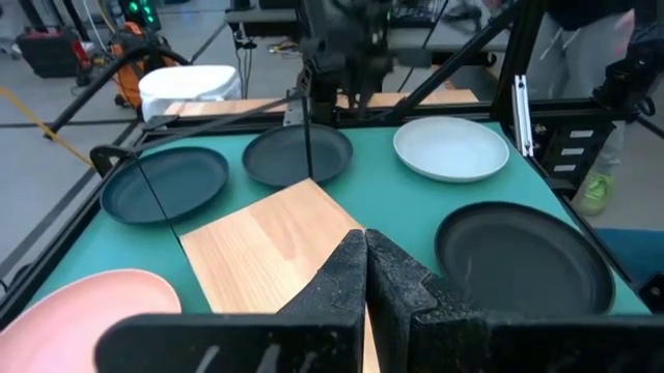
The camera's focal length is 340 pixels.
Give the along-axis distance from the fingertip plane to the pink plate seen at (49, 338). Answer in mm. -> Approximately 186 mm
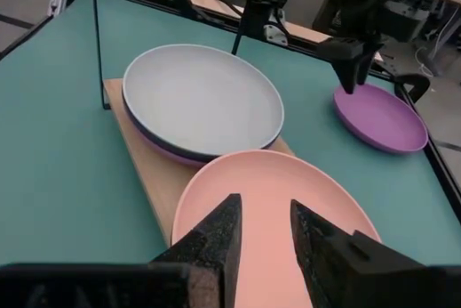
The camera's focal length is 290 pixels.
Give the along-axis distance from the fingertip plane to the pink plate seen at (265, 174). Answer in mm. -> Approximately 165 mm
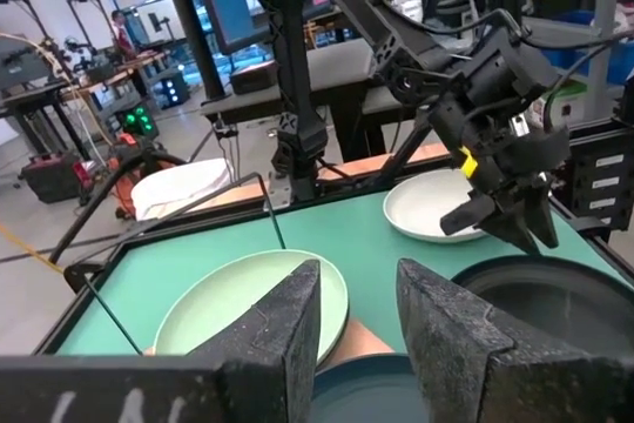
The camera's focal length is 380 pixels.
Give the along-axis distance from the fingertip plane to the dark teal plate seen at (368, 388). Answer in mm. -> Approximately 138 mm
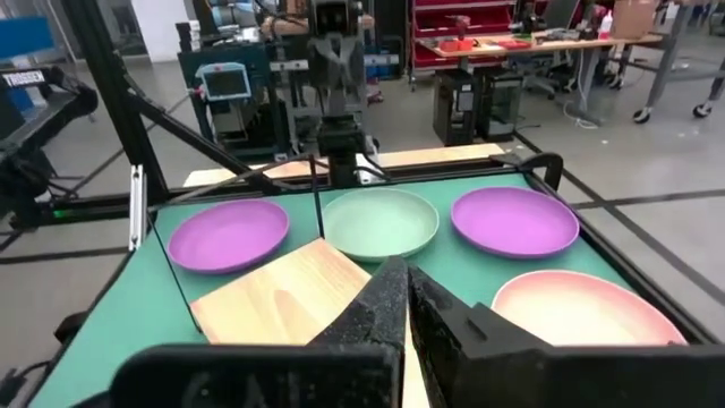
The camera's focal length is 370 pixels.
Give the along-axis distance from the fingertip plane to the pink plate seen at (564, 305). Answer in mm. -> Approximately 279 mm
